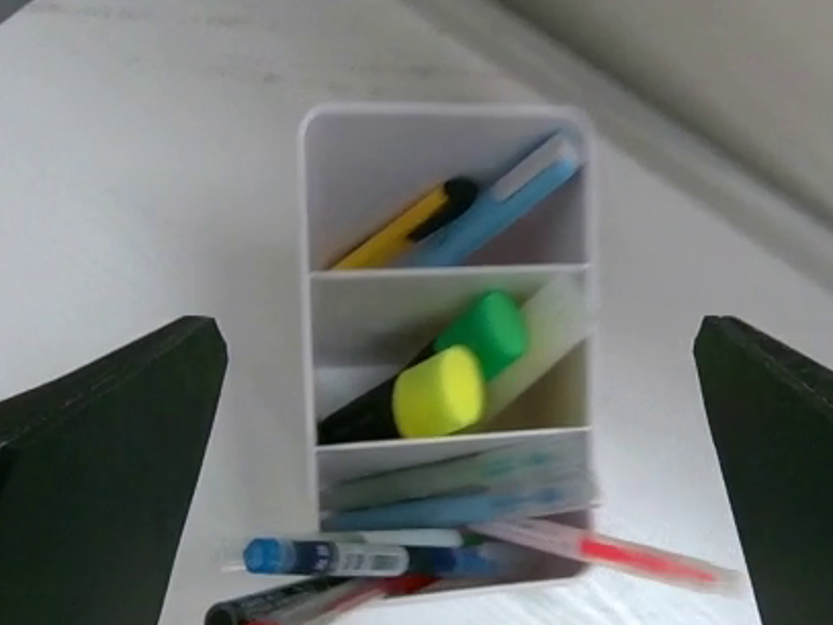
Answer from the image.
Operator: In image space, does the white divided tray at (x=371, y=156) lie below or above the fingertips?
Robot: Above.
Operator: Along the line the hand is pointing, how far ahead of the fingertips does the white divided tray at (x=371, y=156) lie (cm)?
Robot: 11.9 cm.
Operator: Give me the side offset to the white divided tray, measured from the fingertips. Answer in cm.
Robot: Left: 3.5 cm.
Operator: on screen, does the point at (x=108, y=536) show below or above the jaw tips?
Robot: Below.
